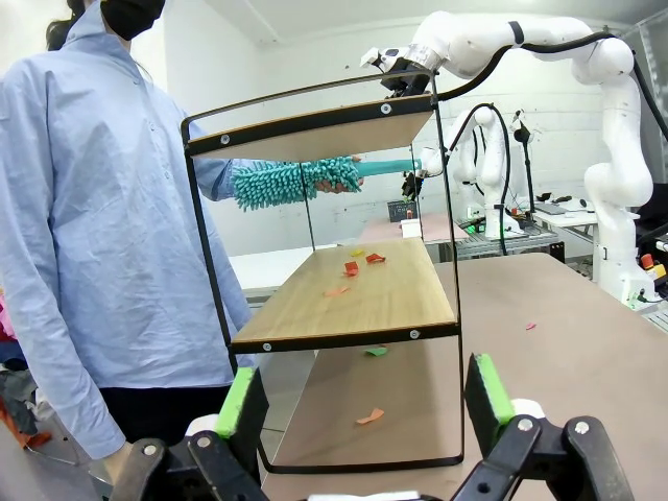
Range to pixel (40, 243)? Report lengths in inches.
13.8 in

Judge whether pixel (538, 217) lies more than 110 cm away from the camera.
yes

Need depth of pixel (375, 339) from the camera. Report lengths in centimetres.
31.7 cm

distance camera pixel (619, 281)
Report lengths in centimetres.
78.2 cm

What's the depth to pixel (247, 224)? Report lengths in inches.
107.8 in

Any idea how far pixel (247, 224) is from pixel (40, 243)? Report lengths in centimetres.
241.5 cm

